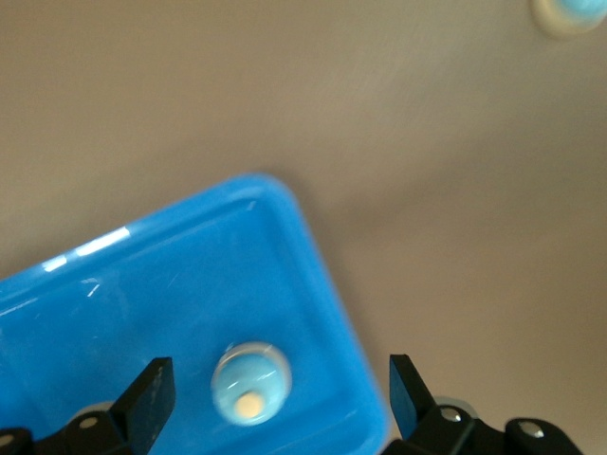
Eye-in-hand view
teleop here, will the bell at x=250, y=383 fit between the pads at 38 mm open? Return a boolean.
false
